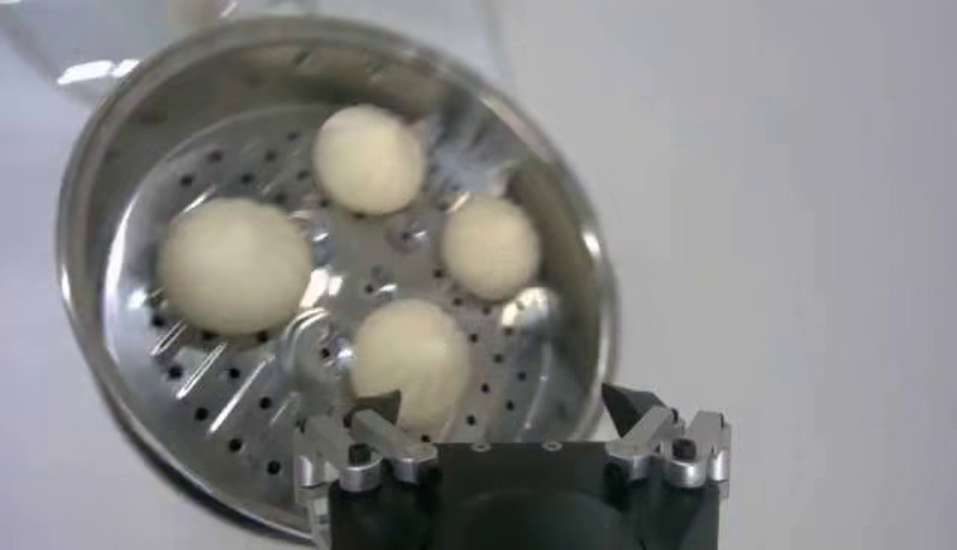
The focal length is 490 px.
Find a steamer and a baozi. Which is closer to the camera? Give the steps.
Steamer: at (88, 209), depth ≈ 20.6 cm
Baozi: at (410, 359), depth ≈ 27.3 cm
Depths: 20.6 < 27.3
Closer: steamer
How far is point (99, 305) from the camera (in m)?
0.235
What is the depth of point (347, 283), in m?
0.318
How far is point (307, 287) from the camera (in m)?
0.281
